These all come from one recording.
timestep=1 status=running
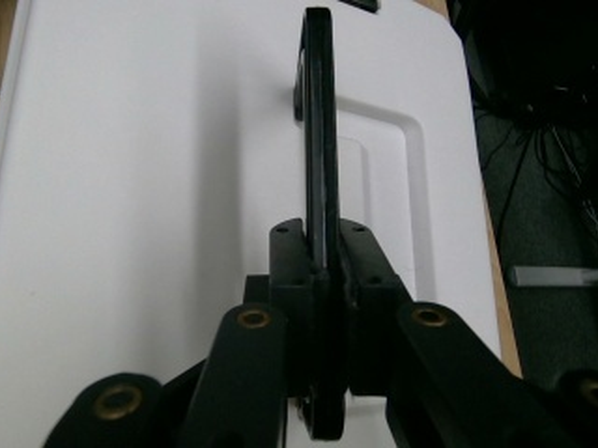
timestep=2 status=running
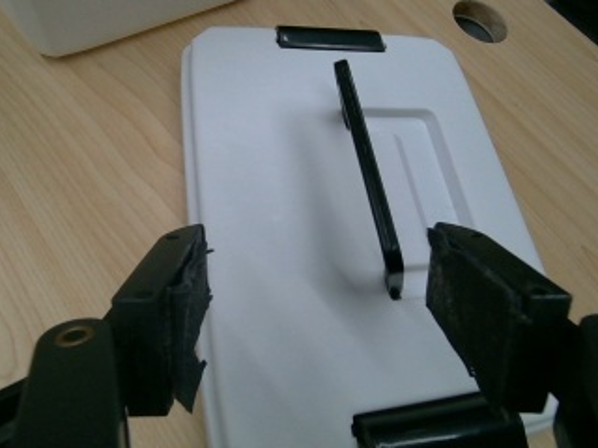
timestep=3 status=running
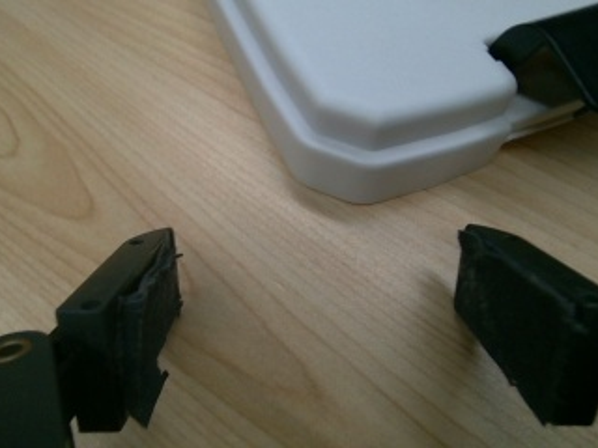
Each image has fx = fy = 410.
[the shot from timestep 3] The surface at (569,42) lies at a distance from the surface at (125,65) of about 0.13m.
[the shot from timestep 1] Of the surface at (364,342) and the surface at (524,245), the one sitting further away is the surface at (524,245).
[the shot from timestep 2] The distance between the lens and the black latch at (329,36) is 0.25m.
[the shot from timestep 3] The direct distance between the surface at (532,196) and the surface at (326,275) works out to 0.07m.
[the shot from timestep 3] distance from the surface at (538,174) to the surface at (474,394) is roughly 0.07m
